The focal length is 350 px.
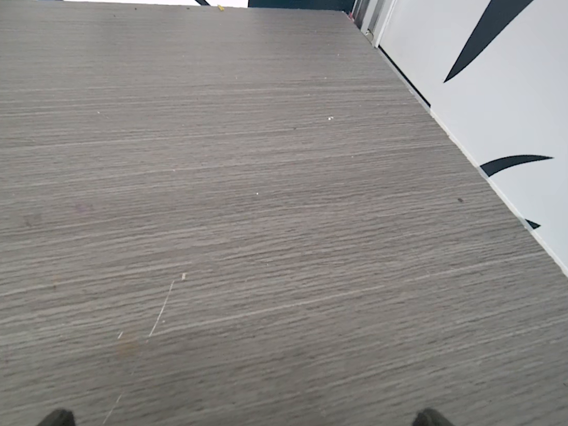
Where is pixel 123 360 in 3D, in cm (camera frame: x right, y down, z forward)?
(-7.0, 6.0, 14.2)

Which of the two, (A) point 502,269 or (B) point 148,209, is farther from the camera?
(A) point 502,269

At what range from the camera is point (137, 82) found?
0.27 m

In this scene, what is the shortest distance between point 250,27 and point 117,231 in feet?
0.90

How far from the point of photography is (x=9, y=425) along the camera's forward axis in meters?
0.12

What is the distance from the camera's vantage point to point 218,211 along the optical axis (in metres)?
0.21

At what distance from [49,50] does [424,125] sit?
12.62 inches

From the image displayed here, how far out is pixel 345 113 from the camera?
0.30 meters

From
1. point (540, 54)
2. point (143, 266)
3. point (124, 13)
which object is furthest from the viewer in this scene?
point (124, 13)

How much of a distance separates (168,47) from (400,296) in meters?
0.28

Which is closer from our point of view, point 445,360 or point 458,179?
point 445,360

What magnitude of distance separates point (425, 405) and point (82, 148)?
9.23 inches

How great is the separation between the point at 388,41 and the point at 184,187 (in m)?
0.37

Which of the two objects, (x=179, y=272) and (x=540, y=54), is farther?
(x=540, y=54)

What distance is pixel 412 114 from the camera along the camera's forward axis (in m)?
0.32

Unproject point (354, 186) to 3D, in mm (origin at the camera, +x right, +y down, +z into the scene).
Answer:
(47, -16, 249)

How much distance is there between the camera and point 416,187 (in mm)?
263

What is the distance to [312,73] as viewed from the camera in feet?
1.11

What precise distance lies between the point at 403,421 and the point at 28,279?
0.18 m

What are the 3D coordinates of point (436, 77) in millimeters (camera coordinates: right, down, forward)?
(164, -138, 411)

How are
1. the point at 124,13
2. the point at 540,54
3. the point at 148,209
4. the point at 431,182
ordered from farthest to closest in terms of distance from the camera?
the point at 124,13 → the point at 540,54 → the point at 431,182 → the point at 148,209

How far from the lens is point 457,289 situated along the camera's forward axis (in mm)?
211

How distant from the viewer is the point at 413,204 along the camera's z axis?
251mm
